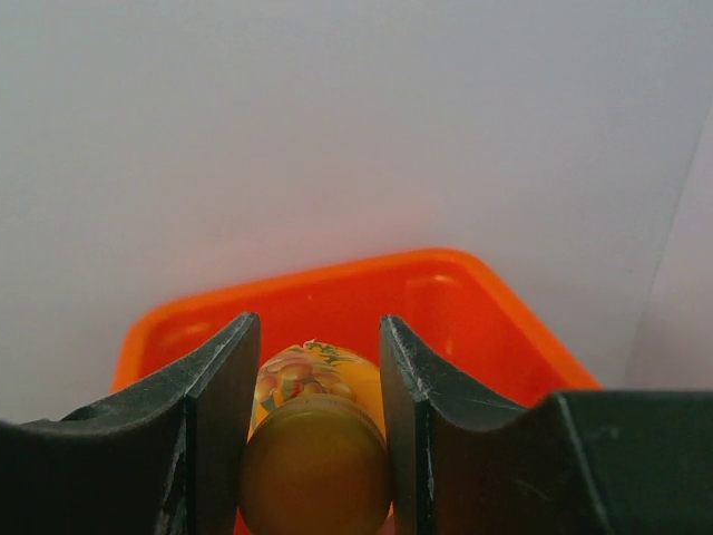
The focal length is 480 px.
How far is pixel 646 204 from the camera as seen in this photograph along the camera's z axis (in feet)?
1.65

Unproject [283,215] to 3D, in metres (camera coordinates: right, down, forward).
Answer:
(-0.062, -0.044, 0.408)

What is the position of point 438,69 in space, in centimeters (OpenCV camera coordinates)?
(6.5, -15.7, 38.4)

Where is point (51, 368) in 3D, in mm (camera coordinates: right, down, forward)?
(-269, 89, 414)

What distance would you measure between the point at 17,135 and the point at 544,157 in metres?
0.43

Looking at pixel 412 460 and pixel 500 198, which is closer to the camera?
pixel 412 460

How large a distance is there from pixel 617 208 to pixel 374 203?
260 millimetres

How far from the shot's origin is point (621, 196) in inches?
19.34

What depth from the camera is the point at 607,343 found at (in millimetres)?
606

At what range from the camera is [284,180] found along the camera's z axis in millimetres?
393

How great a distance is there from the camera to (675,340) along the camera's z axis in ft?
1.83

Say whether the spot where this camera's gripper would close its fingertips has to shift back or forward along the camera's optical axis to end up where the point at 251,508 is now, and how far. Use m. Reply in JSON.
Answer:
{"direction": "back", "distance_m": 0.032}

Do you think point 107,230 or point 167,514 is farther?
point 107,230

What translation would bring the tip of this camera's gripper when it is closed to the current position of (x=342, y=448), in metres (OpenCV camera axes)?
(0.008, 0.027, -0.029)

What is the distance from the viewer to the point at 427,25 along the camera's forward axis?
365 mm

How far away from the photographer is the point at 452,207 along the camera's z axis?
44.9cm

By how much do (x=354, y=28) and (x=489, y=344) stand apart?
0.26 metres

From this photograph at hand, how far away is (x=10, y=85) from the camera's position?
0.31 meters

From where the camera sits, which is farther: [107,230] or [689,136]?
[689,136]

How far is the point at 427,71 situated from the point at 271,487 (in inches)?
13.61

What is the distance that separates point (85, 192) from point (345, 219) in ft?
0.68

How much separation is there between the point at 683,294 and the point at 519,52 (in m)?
0.33

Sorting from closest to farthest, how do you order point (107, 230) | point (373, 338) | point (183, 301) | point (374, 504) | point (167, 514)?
point (167, 514) < point (374, 504) < point (107, 230) < point (183, 301) < point (373, 338)

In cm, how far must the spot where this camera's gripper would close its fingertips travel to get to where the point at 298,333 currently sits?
28.8

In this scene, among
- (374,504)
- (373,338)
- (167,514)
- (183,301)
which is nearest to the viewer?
(167,514)

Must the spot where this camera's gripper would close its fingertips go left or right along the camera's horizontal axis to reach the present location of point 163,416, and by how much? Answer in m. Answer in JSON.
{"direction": "left", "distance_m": 0.017}

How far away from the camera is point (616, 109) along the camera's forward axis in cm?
44.2
